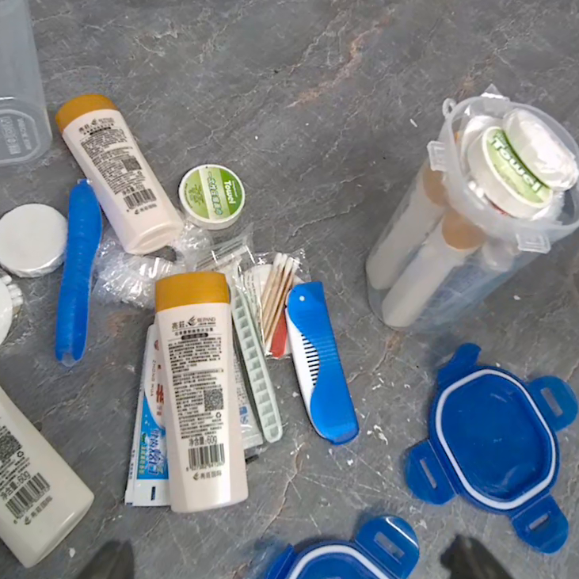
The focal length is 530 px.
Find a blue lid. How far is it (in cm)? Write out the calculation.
Location: (490, 458)
Edge pixels: (481, 507), (531, 381)
Size in pixels = sqrt((531 - 481)^2 + (507 - 381)^2) = 136 px
Physical size: about 8.7 cm
Distance = focal length * physical size / size in pixels = 530 * 8.7 / 136 = 33.9 cm
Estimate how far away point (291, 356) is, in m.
0.338
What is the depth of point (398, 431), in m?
0.334
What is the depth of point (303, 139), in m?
0.428
